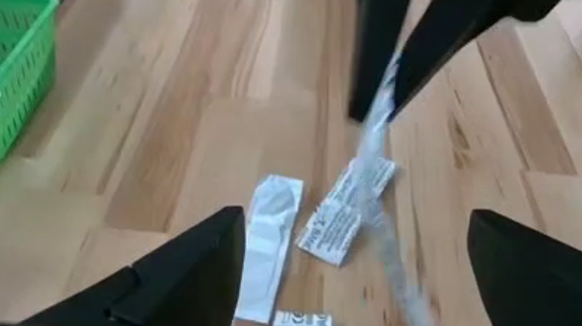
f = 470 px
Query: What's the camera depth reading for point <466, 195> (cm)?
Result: 30.0 cm or so.
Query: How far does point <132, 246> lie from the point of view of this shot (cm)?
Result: It's roughly 26.3 cm from the lens.
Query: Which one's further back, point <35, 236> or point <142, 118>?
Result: I think point <142, 118>.
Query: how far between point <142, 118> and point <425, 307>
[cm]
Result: Looks like 21.8 cm.
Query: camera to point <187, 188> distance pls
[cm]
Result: About 29.1 cm from the camera.
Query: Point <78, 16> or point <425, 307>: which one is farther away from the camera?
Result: point <78, 16>
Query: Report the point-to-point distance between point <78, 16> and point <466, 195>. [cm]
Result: My estimate is 33.9 cm.
